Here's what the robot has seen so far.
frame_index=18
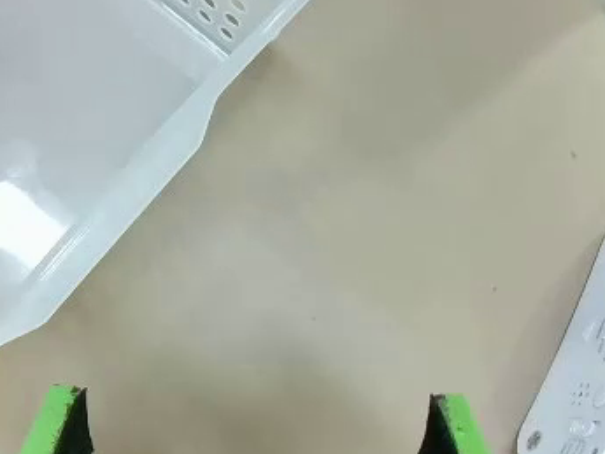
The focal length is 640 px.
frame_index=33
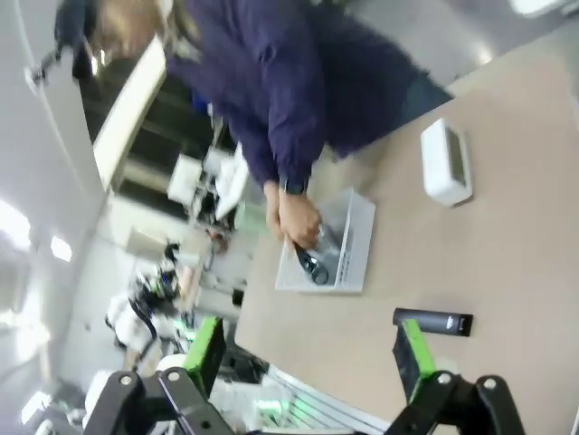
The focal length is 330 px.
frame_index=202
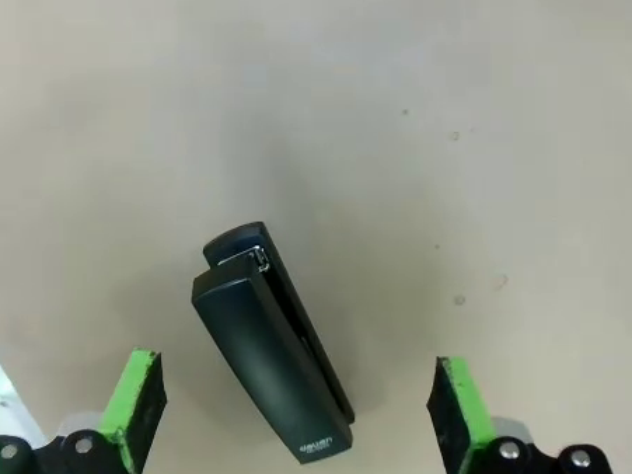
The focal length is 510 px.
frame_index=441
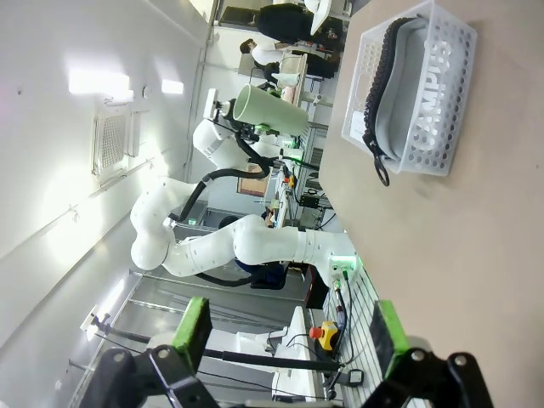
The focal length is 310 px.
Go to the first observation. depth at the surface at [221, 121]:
10.1 inches
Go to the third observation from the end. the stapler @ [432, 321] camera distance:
17.7 inches
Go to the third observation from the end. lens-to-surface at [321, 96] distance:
23.8 inches
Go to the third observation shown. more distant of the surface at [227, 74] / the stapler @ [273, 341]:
The surface at [227, 74]
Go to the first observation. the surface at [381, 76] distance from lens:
10.6 inches
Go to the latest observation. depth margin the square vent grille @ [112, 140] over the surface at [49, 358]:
34.7 inches
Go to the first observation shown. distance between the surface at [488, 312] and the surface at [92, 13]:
8.3 inches
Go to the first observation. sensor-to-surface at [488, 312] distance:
10.2 inches
